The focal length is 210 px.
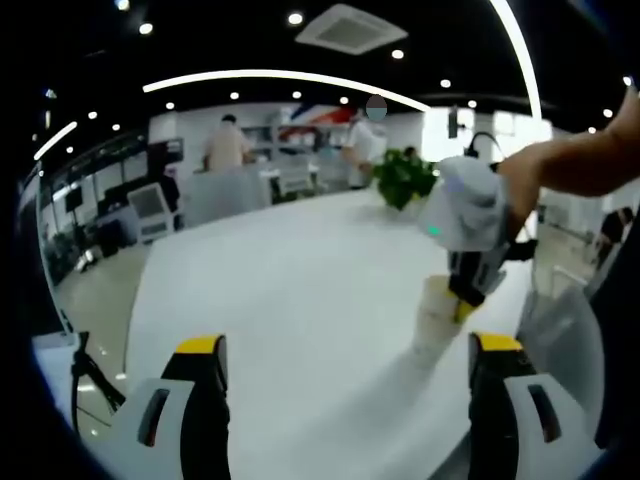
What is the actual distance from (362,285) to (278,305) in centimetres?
19.7

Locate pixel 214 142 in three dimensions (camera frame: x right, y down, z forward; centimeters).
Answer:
(-137.5, -112.1, 180.6)

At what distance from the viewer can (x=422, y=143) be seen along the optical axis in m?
5.62

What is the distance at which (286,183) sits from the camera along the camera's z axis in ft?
9.39

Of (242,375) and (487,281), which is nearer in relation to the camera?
(487,281)

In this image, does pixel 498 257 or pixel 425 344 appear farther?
pixel 425 344

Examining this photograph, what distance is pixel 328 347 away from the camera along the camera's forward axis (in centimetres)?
33.0

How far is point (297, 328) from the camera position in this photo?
14.57 inches

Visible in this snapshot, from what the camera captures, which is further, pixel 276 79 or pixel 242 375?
pixel 276 79

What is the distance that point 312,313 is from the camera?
0.41 meters

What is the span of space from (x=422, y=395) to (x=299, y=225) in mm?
760

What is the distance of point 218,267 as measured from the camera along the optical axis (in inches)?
22.06

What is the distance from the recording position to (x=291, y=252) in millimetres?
645

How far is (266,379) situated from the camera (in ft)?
0.87

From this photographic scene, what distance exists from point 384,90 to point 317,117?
2.07m

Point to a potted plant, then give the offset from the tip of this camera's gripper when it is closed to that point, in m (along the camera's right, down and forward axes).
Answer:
(402, 177), offset (0.230, -0.307, 0.623)

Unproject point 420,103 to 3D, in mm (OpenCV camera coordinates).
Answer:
(2229, -4032, 4746)

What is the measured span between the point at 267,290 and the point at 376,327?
26.3 cm
